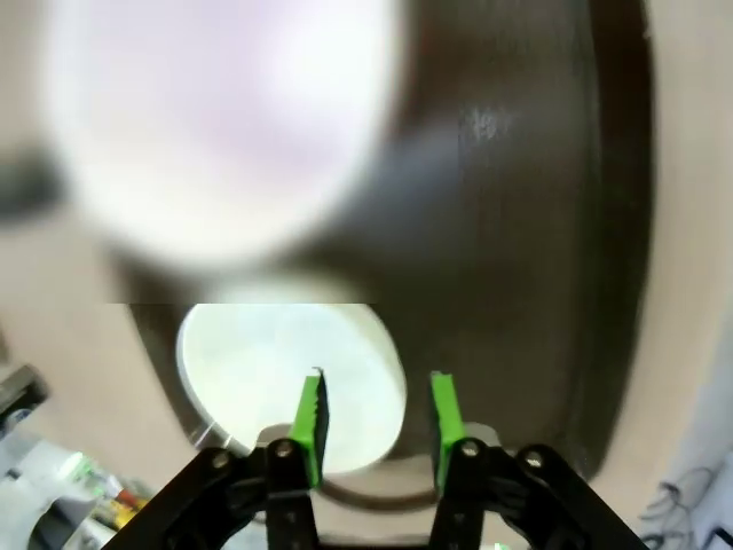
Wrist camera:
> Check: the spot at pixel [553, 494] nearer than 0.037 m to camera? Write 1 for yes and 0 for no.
0
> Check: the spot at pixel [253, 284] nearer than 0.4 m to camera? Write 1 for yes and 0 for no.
1
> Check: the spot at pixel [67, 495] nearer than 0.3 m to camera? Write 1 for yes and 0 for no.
0
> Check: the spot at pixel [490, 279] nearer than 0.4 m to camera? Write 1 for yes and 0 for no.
1
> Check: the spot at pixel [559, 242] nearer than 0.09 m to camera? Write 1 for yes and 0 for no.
0
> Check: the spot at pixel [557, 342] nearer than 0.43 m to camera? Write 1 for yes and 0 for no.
1
